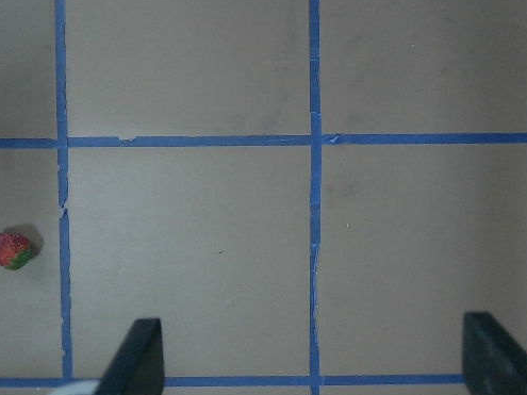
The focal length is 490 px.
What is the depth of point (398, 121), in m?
0.474
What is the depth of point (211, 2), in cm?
46.7
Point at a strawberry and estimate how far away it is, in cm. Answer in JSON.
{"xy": [11, 252], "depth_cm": 45.0}
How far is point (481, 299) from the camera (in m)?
0.484
